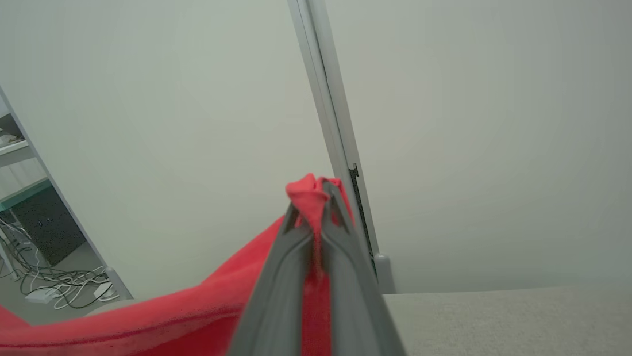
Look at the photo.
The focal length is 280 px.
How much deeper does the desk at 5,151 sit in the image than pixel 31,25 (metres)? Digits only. 0.23
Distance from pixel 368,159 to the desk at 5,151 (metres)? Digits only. 1.27
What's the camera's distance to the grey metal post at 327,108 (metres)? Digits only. 0.62
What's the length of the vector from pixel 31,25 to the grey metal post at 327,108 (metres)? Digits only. 0.86
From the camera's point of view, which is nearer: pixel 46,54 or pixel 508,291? pixel 508,291
